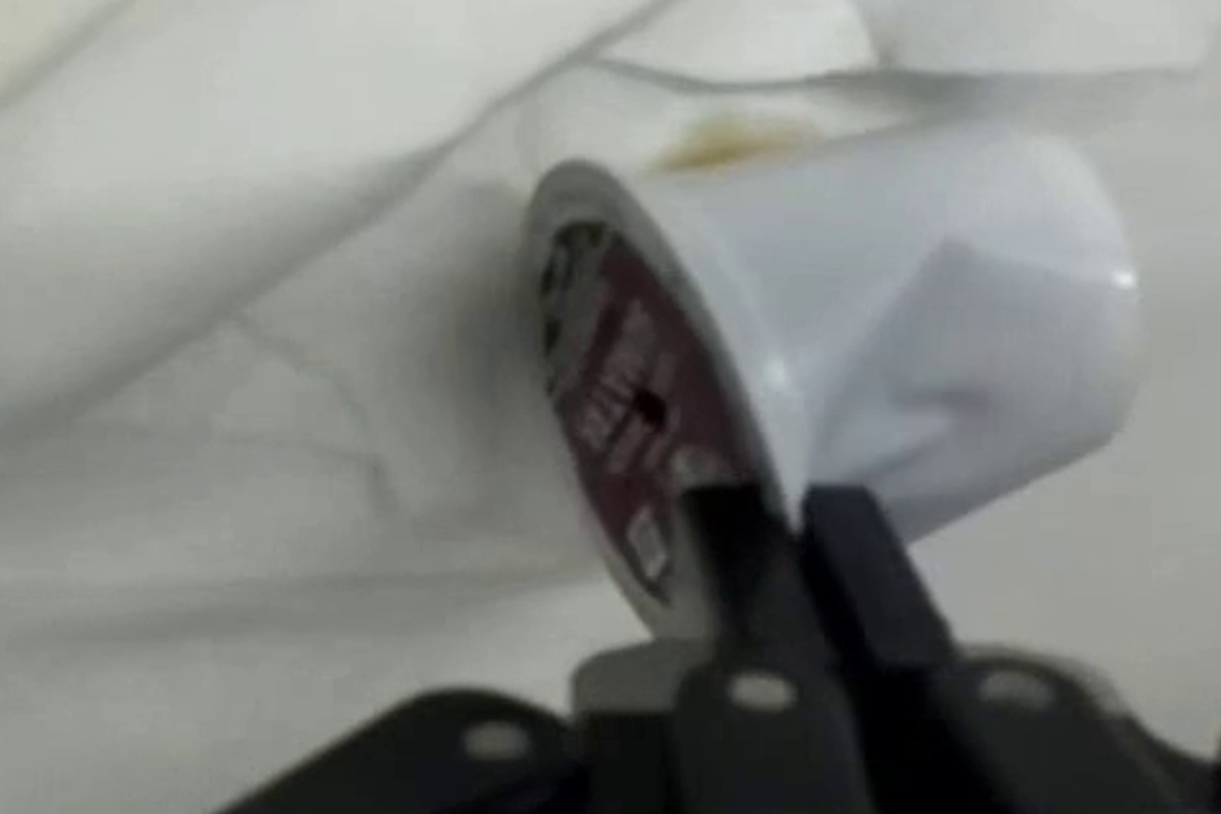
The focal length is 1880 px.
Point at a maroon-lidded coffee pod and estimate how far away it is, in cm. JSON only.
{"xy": [943, 313], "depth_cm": 16.5}
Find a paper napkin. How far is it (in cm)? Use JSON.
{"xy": [418, 26], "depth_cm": 14.4}
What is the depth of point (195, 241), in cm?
14.5
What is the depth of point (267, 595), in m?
0.211
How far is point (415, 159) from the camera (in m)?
0.147
